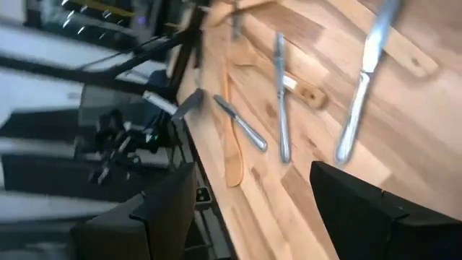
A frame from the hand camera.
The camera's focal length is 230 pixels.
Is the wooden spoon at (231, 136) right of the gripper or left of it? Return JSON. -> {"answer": "left"}
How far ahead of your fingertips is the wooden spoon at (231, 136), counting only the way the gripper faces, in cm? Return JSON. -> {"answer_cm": 36.0}
